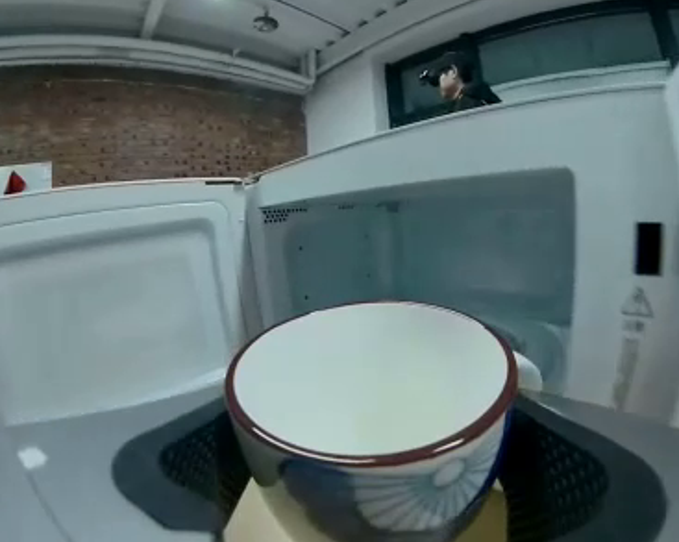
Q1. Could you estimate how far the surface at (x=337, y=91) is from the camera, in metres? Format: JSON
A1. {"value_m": 2.936}

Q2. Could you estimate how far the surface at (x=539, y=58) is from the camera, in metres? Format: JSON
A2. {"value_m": 1.642}

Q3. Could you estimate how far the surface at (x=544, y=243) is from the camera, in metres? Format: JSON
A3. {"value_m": 0.311}

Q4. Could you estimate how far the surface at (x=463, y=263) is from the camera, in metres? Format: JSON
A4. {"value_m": 0.410}

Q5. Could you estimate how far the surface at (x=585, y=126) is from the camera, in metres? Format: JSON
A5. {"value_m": 0.084}

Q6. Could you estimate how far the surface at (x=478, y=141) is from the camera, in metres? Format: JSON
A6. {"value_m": 0.122}

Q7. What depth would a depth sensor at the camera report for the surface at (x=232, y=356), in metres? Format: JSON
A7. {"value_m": 0.306}

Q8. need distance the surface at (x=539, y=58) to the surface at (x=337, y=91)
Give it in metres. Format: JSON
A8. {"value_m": 2.163}

